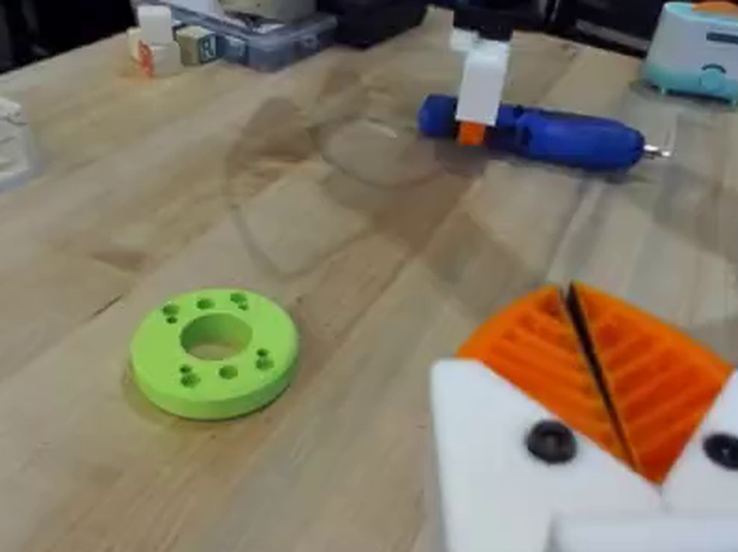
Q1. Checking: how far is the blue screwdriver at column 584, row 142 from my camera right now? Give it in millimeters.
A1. 592 mm

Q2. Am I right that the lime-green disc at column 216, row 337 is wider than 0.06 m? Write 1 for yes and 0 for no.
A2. 1

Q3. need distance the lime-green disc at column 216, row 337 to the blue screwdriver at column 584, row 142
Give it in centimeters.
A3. 37 cm

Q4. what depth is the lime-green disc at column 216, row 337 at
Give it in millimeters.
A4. 390 mm

